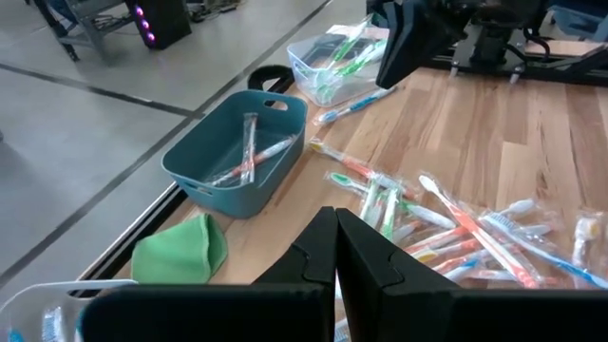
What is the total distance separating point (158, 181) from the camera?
5.754ft

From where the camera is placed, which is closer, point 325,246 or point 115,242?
point 325,246

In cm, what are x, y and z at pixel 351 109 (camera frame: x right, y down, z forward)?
(8.3, -11.7, 56.6)

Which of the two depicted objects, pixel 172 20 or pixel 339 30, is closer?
pixel 339 30

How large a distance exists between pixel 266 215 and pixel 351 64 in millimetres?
360

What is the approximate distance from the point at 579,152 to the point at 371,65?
0.36m

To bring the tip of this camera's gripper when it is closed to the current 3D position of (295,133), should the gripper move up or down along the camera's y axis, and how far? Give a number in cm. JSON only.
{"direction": "up", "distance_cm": 8.5}

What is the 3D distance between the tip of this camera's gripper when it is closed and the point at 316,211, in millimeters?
310

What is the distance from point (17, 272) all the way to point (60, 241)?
193mm

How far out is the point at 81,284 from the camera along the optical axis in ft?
0.97

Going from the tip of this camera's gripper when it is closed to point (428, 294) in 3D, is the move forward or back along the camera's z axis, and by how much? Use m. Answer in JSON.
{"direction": "back", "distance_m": 0.068}

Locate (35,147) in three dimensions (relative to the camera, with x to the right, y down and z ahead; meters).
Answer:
(-1.913, -0.182, 2.154)

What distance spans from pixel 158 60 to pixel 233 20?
1051 millimetres

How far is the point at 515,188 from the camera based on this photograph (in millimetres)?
407

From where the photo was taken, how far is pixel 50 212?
5.512 ft

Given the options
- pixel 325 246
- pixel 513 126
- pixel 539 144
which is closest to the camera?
pixel 325 246

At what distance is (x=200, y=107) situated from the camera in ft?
7.48

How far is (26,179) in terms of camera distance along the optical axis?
1.91m

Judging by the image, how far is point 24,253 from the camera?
4.915ft

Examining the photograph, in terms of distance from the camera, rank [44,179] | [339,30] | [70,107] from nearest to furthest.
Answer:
[339,30] < [44,179] < [70,107]

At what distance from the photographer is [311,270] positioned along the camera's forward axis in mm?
64

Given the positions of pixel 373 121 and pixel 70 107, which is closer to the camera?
pixel 373 121

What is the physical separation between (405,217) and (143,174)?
179.5 centimetres

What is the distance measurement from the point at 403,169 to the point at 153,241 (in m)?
0.36

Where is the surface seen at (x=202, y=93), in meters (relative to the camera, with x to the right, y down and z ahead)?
(-0.815, -0.632, 2.428)

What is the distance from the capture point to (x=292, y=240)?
0.39 m

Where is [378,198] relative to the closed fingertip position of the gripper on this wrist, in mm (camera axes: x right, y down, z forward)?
(86, 13, 297)
